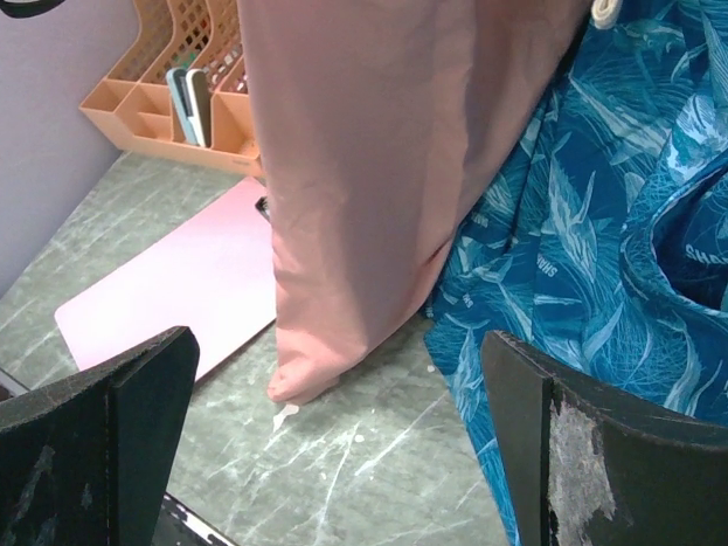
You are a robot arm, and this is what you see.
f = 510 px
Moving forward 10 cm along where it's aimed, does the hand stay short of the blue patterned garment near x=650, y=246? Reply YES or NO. NO
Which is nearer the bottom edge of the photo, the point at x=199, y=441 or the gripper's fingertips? the point at x=199, y=441
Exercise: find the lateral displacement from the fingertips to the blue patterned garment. 13.9 cm to the right
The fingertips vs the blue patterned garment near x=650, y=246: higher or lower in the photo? lower
